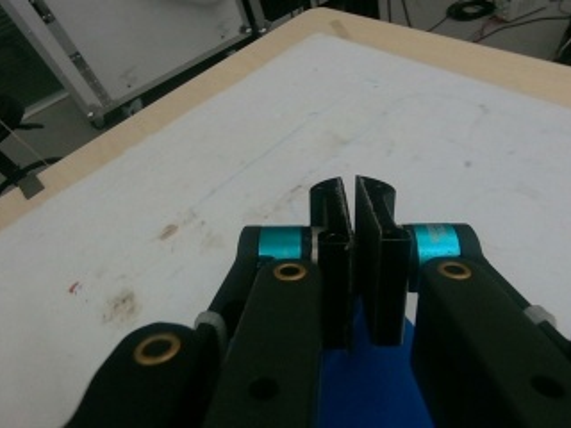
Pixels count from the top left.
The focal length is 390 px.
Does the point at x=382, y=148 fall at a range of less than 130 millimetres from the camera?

Nope.

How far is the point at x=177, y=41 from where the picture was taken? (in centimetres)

Around 172.9 centimetres.

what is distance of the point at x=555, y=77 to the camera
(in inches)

Around 12.1 inches.

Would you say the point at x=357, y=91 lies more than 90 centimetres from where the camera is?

Nope.

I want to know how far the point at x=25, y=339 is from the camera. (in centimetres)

Around 28.1 centimetres.

